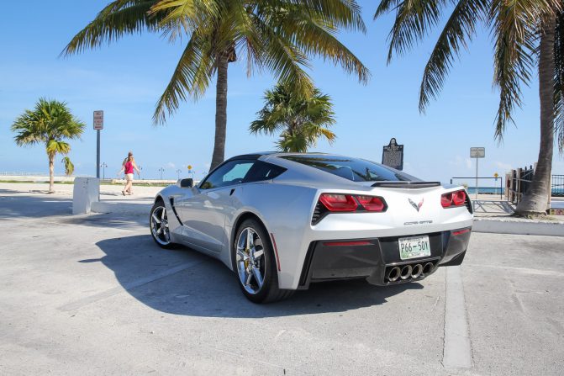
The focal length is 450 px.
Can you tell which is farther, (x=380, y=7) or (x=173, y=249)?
(x=380, y=7)

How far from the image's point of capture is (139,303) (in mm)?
3996

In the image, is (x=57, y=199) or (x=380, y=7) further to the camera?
(x=57, y=199)

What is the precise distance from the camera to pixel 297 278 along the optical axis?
3.51m

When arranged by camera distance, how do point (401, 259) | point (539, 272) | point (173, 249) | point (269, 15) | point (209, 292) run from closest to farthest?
point (401, 259), point (209, 292), point (539, 272), point (173, 249), point (269, 15)

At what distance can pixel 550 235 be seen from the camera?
8.44m

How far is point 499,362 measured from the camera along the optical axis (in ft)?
9.30

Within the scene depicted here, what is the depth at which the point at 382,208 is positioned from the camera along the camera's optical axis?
357 centimetres

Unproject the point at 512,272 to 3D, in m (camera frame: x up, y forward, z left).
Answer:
(-1.00, 5.28, -2.71)

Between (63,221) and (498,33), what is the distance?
408 inches

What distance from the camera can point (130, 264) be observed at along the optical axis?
5.50 meters

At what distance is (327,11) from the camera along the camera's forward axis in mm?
12320

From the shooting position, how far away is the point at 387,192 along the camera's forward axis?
3.63 meters

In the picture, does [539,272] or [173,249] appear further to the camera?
[173,249]

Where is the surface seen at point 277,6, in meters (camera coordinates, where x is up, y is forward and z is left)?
(5.03, 12.41, 0.12)

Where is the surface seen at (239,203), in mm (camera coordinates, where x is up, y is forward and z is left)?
(-144, 4277, 401)

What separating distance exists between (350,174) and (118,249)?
3947mm

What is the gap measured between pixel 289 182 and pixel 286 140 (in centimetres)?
1860

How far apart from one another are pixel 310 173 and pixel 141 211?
8.32 meters

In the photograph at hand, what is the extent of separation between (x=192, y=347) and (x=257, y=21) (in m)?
11.4

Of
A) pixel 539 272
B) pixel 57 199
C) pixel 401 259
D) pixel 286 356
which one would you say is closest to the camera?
pixel 286 356

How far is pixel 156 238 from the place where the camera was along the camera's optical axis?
6.59 metres

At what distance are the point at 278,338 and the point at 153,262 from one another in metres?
2.87
